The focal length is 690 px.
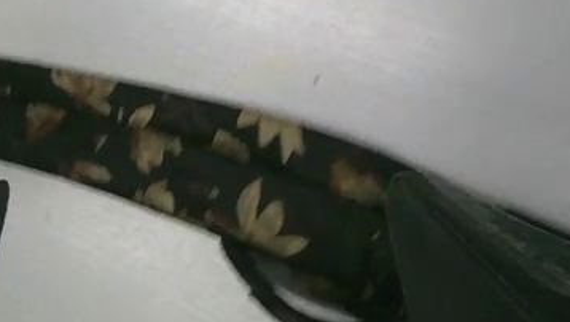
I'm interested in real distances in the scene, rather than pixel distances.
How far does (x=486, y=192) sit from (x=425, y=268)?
17.0cm

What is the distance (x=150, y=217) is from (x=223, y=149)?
5.1cm

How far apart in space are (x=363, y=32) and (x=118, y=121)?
0.12 m

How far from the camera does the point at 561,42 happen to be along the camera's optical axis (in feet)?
0.93

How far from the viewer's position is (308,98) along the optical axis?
11.93 inches

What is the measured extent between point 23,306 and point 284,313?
0.13 metres

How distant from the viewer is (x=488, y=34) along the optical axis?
28.7cm

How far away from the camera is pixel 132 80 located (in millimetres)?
318

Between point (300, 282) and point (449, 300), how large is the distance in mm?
186

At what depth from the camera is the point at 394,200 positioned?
150mm

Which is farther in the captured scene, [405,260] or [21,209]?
[21,209]

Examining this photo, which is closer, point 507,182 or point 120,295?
point 507,182

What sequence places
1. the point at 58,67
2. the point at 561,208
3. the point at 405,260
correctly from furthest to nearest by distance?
the point at 58,67 → the point at 561,208 → the point at 405,260

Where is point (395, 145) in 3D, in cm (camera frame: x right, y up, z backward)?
(4.5, 0.7, -29.7)

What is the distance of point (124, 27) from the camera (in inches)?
12.54

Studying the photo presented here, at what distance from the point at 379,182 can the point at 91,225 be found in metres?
0.14

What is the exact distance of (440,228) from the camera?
122mm

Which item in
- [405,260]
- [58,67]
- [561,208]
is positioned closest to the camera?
[405,260]

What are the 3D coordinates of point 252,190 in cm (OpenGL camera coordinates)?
(-1.4, -1.2, -28.7)

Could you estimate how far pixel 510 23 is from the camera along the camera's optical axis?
0.937ft

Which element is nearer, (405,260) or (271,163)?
(405,260)

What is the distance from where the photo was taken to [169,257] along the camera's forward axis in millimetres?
318

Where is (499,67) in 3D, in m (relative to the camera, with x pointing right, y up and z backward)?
(0.086, 0.038, -0.288)
